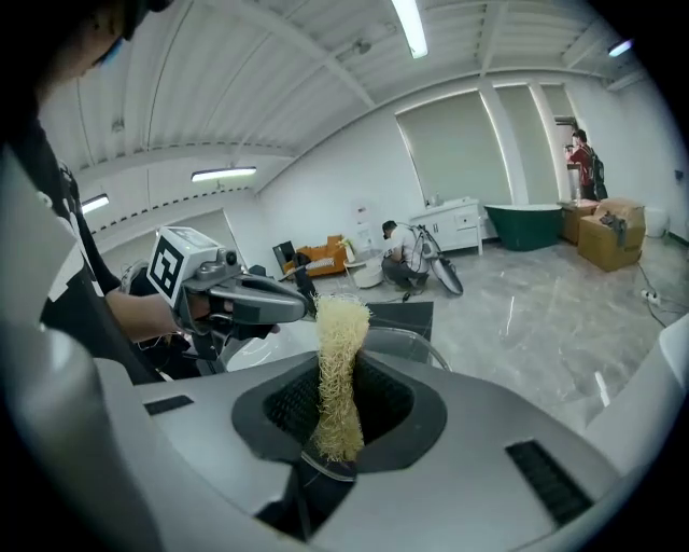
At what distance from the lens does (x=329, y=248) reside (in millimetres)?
3567

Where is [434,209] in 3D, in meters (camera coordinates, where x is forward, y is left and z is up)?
(2.045, -1.267, 0.895)

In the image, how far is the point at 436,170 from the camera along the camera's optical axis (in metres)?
2.21

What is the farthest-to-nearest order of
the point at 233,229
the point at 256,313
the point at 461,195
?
the point at 233,229
the point at 461,195
the point at 256,313

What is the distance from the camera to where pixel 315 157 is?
2943 mm

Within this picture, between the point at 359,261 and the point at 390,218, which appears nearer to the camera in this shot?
the point at 359,261

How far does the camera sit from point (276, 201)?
3918 mm

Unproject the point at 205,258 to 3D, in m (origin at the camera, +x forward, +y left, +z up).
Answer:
(0.155, 0.162, 0.017)

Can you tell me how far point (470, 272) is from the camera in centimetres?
169.9

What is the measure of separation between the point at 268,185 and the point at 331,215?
2.07 m

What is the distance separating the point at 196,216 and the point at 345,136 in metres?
3.86

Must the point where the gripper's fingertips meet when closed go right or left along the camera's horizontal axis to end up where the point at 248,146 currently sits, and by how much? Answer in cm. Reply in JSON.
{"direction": "left", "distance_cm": 161.2}

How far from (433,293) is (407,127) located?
2.66 m

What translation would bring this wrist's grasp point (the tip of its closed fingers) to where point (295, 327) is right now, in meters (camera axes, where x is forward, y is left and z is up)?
(0.507, 0.188, -0.162)

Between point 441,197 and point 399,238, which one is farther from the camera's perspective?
point 441,197

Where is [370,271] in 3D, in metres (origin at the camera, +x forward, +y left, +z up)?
(2.414, -0.394, 0.029)

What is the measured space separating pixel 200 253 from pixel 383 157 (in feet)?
10.21

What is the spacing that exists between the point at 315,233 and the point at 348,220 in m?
0.94

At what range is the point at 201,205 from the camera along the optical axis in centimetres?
306.4

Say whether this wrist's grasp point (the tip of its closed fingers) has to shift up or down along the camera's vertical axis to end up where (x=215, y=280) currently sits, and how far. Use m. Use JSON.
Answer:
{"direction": "up", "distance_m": 0.044}

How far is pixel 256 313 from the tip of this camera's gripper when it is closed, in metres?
0.09

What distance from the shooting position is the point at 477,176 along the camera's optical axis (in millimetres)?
1949

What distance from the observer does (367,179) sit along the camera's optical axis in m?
2.72

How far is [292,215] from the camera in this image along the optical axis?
3889 mm

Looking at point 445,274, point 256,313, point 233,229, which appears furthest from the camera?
point 233,229

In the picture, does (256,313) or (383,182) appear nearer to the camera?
(256,313)

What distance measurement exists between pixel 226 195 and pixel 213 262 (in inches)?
194.19
